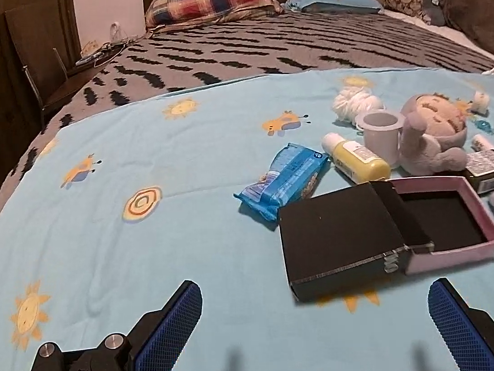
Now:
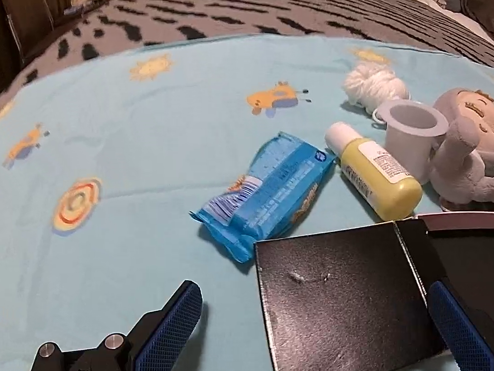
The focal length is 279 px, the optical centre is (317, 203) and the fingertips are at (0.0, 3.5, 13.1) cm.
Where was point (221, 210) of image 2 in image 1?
[254, 192]
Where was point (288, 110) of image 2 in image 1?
[294, 130]
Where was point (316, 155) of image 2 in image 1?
[315, 155]
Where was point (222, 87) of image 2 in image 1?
[242, 119]
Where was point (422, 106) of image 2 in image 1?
[386, 111]
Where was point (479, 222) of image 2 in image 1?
[439, 185]
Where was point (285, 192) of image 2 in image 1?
[295, 178]
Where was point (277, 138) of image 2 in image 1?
[287, 147]
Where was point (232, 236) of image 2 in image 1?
[263, 207]
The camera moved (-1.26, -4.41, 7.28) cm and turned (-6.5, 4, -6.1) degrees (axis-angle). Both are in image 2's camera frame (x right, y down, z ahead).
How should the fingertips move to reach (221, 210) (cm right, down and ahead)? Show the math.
In image 1: (254, 192)
Lens distortion: small
Corrected for the turn = (254, 192) rotated by (6.5, -4, 6.1) degrees = (236, 152)
Shift in y = 152 - 210 = -58 px
Pixels from centre = 152 - 203 = -51 px
Depth = (focal length * move down - pixels from centre * move ahead) / shift = (279 * (-4.41) - (-51) * 7.28) / (-58) = (-1230.39 - (-371.28)) / (-58) = -859.11 / (-58) = 14.8 cm
Right of the camera ~ -5.3 cm
Down from the camera ~ 0.4 cm
From the fingertips = (right, down, depth) - fingertips = (-5.3, 0.4, 14.8) - (0.0, 3.5, 13.1) = (-5.3, -3.1, 1.7) cm
Between the fingers? no
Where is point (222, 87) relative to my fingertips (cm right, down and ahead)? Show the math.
In image 1: (242, 119)
Lens distortion: too large to triangulate
Depth ~ 24.5 cm
Right of the camera ~ -9.3 cm
Down from the camera ~ -11.3 cm
From the fingertips = (right, down, depth) - fingertips = (-9.3, -11.3, 24.5) - (0.0, 3.5, 13.1) = (-9.3, -14.8, 11.4) cm
Between the fingers? no
